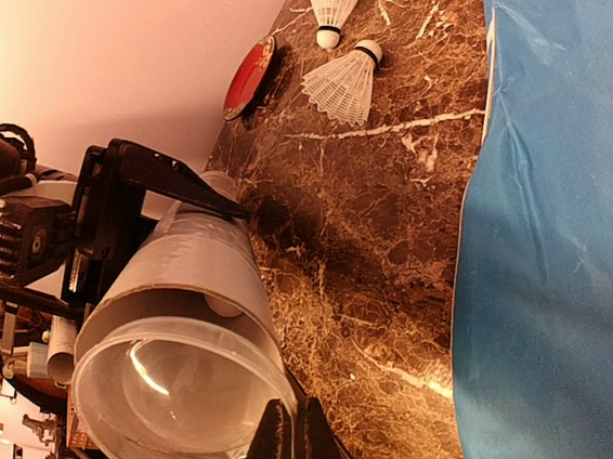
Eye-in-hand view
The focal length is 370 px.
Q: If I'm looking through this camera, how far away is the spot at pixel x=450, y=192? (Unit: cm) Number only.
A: 21.9
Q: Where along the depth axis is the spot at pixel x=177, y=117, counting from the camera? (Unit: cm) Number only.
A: 63.7
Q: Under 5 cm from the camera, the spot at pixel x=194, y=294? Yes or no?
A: No.
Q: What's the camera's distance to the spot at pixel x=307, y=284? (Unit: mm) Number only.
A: 309
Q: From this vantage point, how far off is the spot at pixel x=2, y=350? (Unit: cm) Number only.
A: 64.6
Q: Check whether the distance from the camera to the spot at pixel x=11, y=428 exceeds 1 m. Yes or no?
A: Yes.
